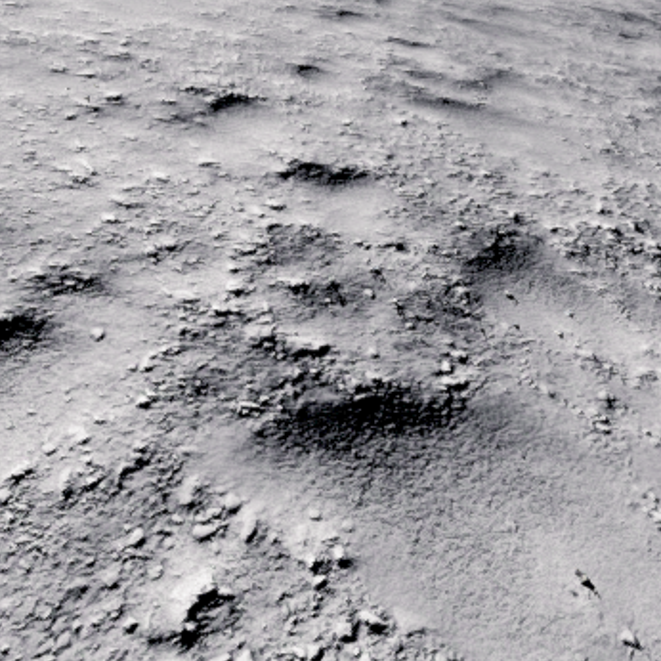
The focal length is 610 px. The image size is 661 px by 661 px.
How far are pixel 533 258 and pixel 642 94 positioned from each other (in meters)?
5.80

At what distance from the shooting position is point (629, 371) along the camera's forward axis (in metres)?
3.24

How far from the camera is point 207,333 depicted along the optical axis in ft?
7.89

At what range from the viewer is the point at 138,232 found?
2776 millimetres

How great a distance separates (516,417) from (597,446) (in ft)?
1.08

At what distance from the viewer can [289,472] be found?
205 cm

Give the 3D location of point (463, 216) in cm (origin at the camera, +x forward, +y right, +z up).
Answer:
(397, 82, 74)

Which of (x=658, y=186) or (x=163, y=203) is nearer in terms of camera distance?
(x=163, y=203)

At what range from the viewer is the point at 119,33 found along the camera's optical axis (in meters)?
4.67

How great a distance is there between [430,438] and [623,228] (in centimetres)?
298

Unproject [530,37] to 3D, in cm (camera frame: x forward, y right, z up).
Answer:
(904, 292, 439)

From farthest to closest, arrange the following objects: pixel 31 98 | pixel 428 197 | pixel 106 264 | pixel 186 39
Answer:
pixel 186 39, pixel 428 197, pixel 31 98, pixel 106 264

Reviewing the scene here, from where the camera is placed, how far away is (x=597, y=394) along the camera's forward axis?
3.01 m

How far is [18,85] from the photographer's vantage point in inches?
137

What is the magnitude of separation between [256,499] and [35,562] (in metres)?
0.65

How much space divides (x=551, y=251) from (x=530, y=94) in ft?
11.7

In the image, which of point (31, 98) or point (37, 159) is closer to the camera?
point (37, 159)

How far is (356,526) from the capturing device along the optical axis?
201 cm

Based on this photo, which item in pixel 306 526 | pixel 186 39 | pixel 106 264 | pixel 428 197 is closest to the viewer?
pixel 306 526

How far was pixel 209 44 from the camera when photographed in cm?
508

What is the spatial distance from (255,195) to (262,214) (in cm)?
19

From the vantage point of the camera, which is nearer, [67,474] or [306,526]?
[67,474]

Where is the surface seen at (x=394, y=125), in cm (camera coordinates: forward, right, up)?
(486, 50, 167)
